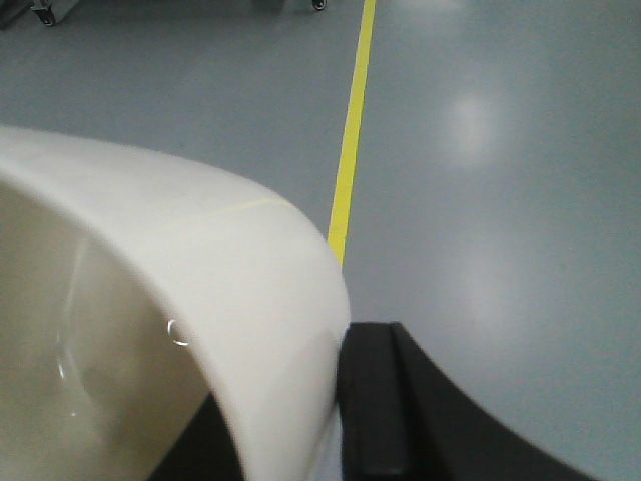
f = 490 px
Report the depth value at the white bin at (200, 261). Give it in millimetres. 96
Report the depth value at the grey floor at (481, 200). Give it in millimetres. 1459
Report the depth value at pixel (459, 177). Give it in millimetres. 1533
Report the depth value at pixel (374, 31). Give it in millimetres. 2163
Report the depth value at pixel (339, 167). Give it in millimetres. 1614
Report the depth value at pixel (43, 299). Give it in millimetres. 169
